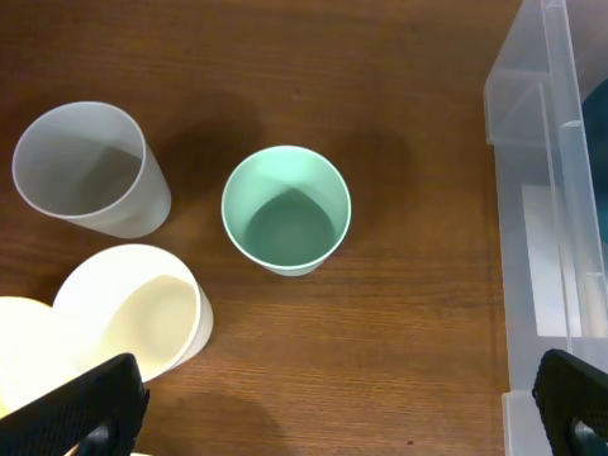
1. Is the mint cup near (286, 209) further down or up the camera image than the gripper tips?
up
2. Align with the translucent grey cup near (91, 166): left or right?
left
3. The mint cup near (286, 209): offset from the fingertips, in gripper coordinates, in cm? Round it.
5 to the left / 6 down / 23 forward
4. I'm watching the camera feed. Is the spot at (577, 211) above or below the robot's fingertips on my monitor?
above
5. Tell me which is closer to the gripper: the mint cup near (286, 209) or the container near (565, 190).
container
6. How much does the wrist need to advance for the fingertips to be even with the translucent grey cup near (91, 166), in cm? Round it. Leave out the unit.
22
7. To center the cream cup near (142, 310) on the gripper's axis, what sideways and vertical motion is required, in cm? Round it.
15 to the left / 11 down
